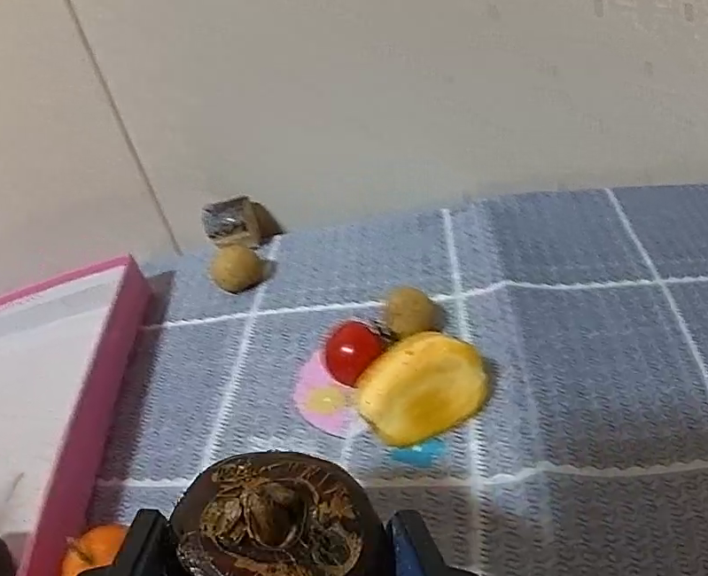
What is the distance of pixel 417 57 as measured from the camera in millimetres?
286

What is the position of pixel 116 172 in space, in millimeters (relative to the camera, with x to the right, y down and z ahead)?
(-153, -81, 332)

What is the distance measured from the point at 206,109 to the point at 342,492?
26.4cm

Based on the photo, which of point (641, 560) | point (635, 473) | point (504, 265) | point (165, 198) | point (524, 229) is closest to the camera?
point (641, 560)

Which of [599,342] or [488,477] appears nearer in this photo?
[488,477]

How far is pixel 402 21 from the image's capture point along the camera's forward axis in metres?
0.27

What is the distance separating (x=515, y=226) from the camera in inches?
11.73

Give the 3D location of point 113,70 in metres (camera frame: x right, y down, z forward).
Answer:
(-0.139, -0.138, 0.291)

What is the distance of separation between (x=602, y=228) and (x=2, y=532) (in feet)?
1.13

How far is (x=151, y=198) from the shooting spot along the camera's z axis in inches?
13.51

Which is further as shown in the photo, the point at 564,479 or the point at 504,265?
the point at 504,265

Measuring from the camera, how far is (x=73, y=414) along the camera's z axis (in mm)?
202

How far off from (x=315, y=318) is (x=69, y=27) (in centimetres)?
23.1

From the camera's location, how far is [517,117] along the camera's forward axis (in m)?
0.30

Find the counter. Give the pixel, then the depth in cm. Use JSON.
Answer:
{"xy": [688, 467], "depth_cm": 16.1}

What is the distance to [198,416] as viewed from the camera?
0.750 feet

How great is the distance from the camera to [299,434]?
8.29 inches

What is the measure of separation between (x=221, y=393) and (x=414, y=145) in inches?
7.17

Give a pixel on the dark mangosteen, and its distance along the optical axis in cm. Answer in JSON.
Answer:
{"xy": [280, 556], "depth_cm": 9.4}
